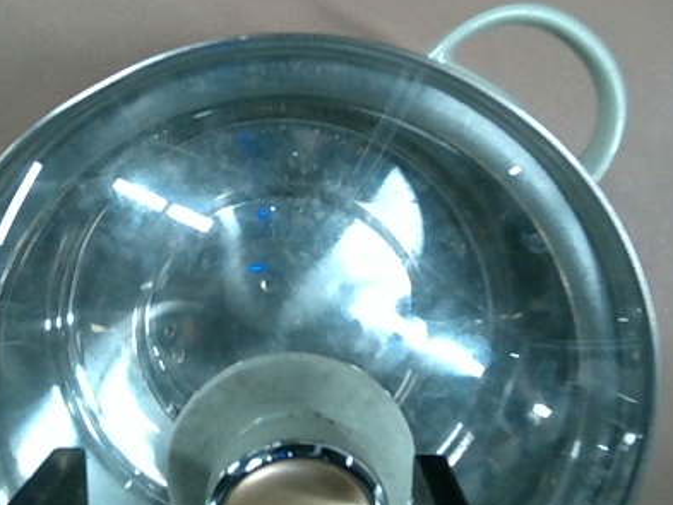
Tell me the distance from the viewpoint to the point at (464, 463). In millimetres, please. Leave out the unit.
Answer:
303
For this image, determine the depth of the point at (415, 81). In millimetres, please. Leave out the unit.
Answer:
199
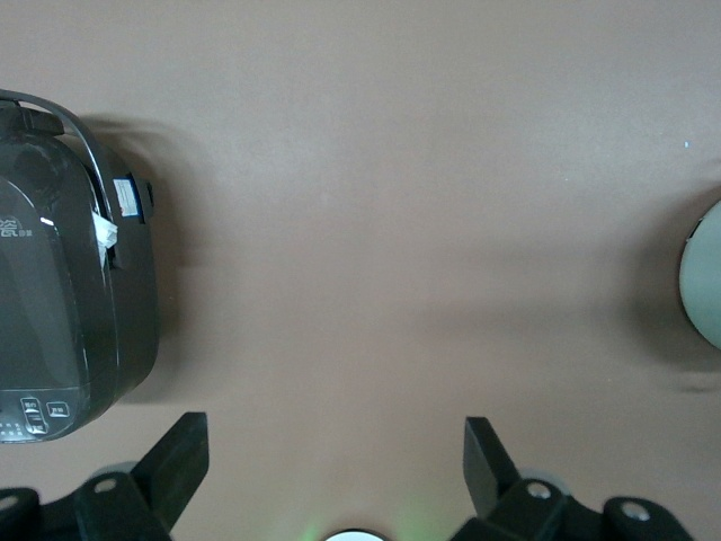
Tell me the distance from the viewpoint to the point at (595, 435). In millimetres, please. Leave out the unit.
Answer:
638
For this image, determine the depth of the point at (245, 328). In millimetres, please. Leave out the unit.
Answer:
636
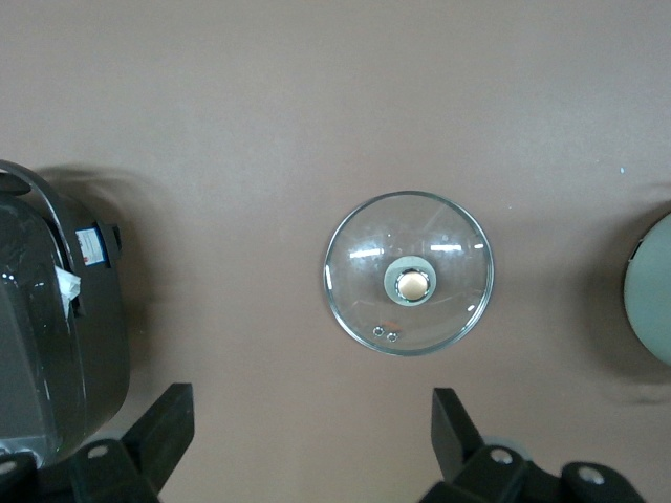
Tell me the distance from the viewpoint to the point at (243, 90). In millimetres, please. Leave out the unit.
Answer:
559
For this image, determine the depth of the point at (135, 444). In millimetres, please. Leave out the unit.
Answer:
114
